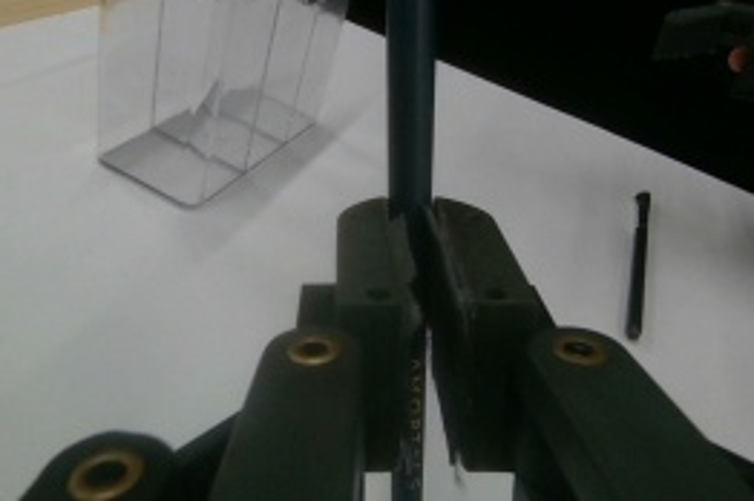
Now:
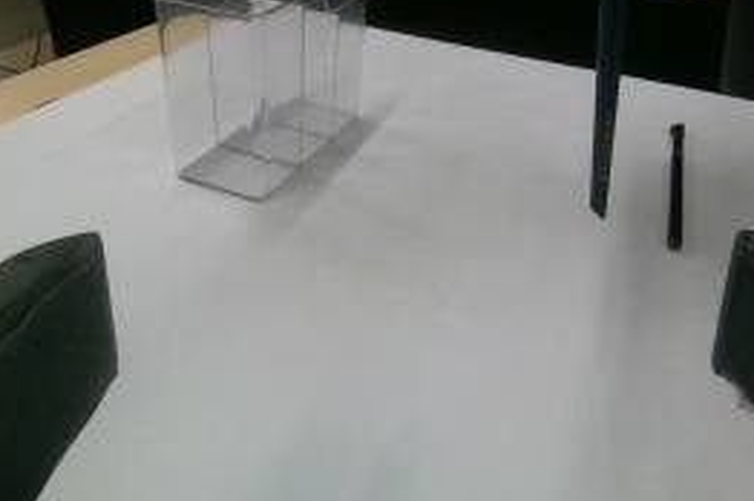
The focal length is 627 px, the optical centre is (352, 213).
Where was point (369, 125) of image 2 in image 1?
[327, 134]
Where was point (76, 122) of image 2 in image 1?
out of view
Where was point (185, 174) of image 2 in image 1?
[106, 159]
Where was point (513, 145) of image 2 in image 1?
[478, 185]
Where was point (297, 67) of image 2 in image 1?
[262, 62]
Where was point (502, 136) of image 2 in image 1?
[467, 173]
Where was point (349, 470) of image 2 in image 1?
out of view
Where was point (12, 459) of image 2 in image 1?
on the gripper
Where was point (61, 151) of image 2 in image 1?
out of view
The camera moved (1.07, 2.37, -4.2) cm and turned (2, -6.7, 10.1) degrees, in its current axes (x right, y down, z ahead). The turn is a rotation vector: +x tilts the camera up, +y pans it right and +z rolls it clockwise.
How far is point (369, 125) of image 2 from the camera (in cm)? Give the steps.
Same point in image 1: (327, 134)
Lens distortion: small
Corrected for the turn = (327, 134) rotated by (-2, 6.7, -10.1) degrees = (388, 155)
Shift in y = 155 - 125 = 30 px
Pixels from centre = 155 - 213 = -58 px
Depth = (focal length * move down - pixels from centre * move ahead) / shift = (627 * 2.37 - (-58) * (-4.2)) / 30 = (1485.99 - 243.6) / 30 = 1242.39 / 30 = 41.4 cm
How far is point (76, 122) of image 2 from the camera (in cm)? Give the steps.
Same point in image 1: out of view, so can't triangulate
Depth by eye ~ 39.7 cm
